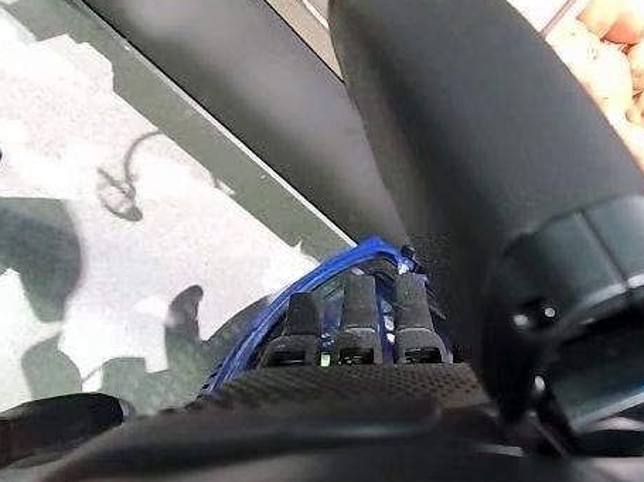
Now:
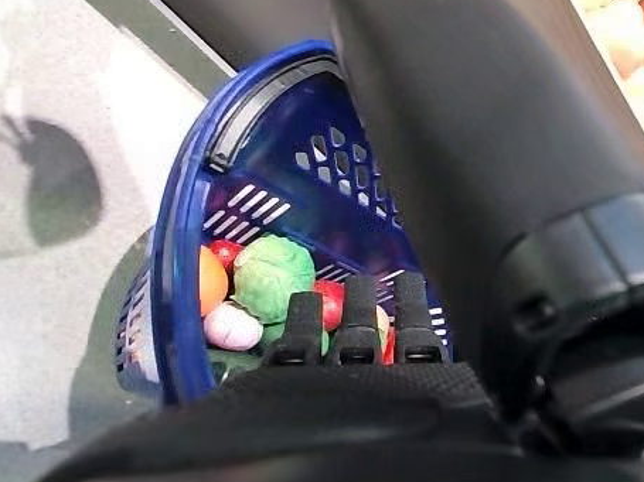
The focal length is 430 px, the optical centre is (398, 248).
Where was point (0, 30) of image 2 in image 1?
[135, 210]
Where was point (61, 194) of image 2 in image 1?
[173, 347]
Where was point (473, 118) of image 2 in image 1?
on the gripper
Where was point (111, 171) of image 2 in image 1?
[211, 321]
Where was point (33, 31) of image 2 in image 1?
[159, 206]
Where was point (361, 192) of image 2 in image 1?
hidden
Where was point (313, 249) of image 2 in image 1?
hidden
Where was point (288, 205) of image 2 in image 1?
hidden
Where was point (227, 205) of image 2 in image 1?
hidden
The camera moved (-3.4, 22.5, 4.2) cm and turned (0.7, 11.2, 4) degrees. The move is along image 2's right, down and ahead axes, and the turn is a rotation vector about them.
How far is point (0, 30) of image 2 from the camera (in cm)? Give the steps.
Match in image 1: (135, 210)
Lens distortion: small
Corrected for the turn = (135, 210) rotated by (-0.7, -11.2, -4) degrees = (0, 234)
Disparity in y = 234 − 30 = 204 px
Pixels from centre = 234 − 248 = -14 px
Depth = (focal length × move down − pixels from centre × move ahead) / disparity = (430 × 22.5 − (-14) × 4.2) / 204 = (9675 − (-58.8)) / 204 = 9733.8 / 204 = 47.7 cm
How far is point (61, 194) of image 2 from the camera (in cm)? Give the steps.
Match in image 1: (173, 347)
Lens distortion: small
Corrected for the turn = (173, 347) rotated by (-0.7, -11.2, -4) degrees = (60, 387)
Disparity in y = 387 − 194 = 193 px
Pixels from centre = 387 − 248 = 139 px
Depth = (focal length × move down − pixels from centre × move ahead) / disparity = (430 × 22.5 − 139 × 4.2) / 193 = (9675 − 583.8) / 193 = 9091.2 / 193 = 47.1 cm
